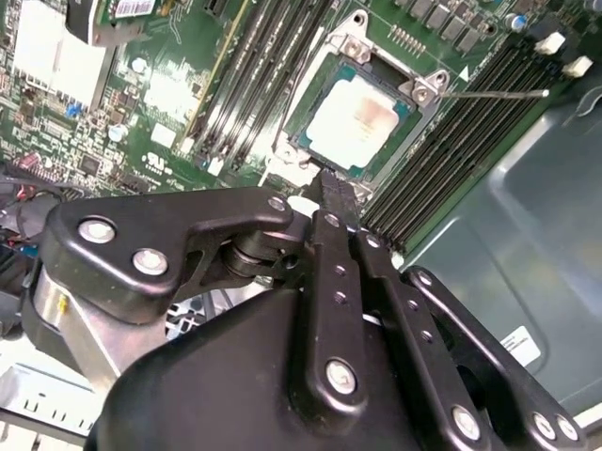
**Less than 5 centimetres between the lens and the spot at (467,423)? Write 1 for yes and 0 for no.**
0

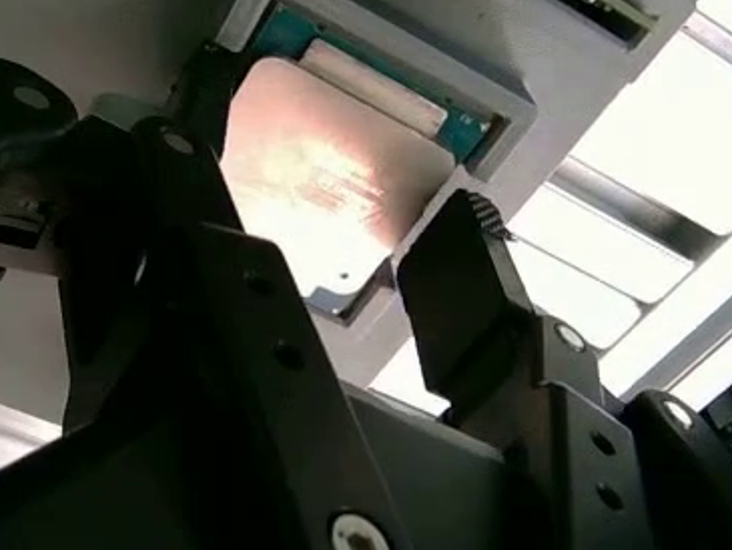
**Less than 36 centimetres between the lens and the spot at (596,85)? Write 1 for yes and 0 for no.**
1

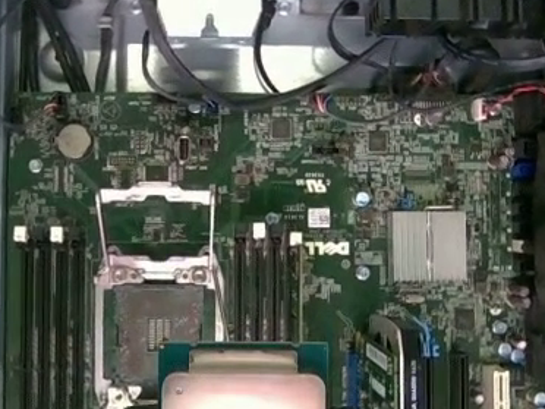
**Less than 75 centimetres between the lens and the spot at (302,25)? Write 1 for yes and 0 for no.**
1

